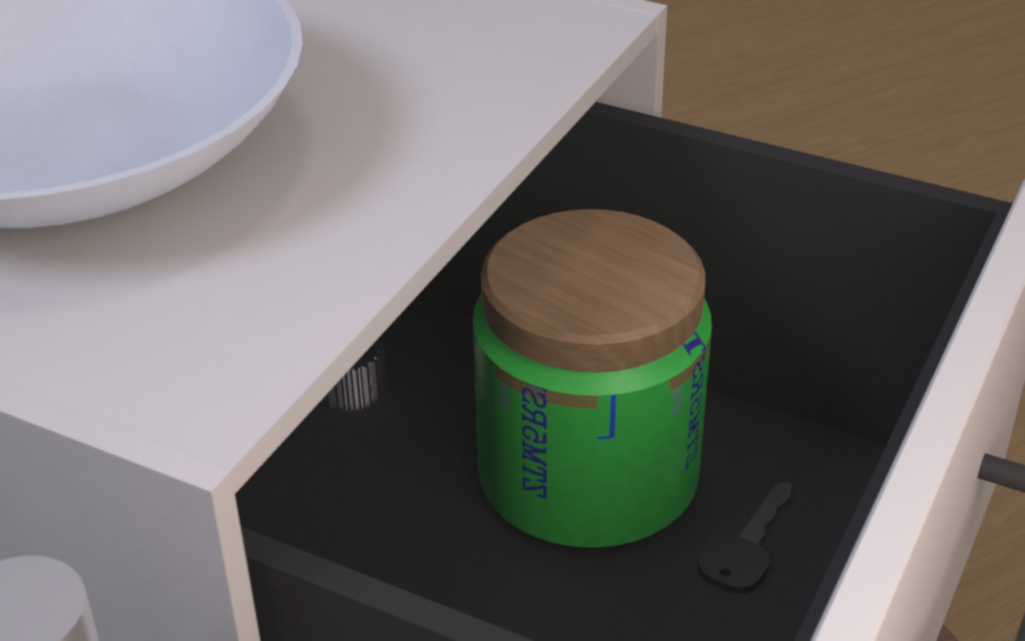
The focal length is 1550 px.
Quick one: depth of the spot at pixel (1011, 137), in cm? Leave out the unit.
221.1

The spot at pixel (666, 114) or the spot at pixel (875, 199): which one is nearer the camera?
spot at pixel (875, 199)

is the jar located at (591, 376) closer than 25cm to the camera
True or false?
False.

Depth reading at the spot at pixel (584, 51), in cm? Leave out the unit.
51.2

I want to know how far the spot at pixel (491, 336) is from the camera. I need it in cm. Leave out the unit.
50.2

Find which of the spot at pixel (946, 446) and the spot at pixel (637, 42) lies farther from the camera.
spot at pixel (637, 42)

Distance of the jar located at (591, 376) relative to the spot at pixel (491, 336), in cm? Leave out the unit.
3.8

